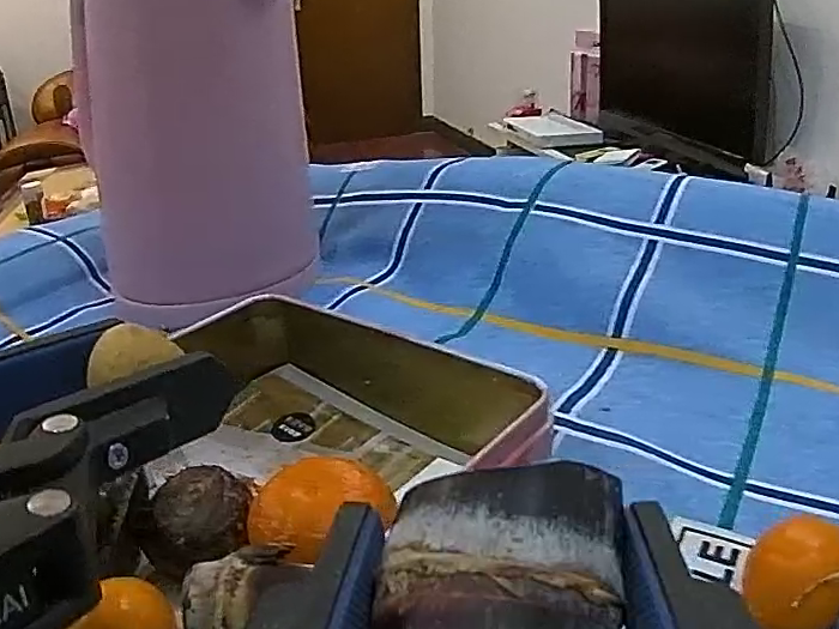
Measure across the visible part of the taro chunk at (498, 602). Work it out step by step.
Physical size ≈ 3.5 cm
Endpoints: (374, 602), (625, 602)
Size in pixels = 625 − 374 = 251 px
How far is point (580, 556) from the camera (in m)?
0.099
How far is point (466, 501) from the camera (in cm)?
10.3
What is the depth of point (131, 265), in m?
0.394
